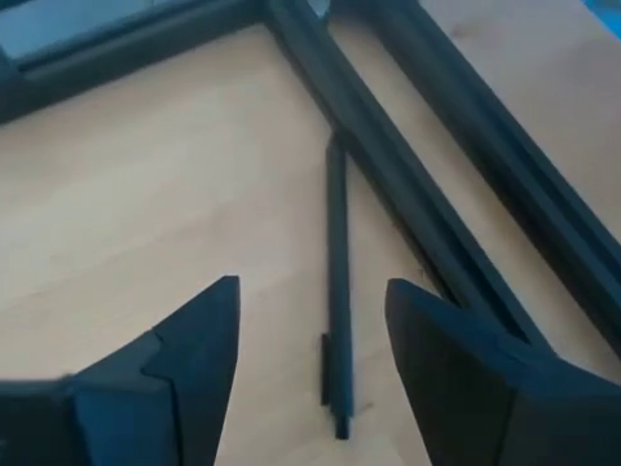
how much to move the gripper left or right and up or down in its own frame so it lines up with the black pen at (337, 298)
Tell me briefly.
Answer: Go 0.7 in right and 1.5 in down.
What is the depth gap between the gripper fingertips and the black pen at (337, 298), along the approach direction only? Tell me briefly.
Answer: Something like 2.9 in.
